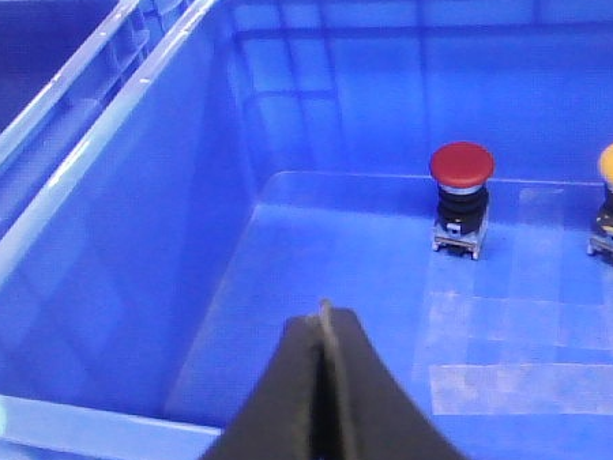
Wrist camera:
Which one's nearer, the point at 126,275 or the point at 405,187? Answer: the point at 126,275
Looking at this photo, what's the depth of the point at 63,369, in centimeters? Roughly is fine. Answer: 31 cm
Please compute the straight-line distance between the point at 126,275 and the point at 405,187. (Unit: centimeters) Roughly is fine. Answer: 23 cm
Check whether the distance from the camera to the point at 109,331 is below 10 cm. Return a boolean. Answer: false
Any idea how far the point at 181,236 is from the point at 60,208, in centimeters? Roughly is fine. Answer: 12 cm
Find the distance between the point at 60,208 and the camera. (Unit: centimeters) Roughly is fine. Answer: 30 cm
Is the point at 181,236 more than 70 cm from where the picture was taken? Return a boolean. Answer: false
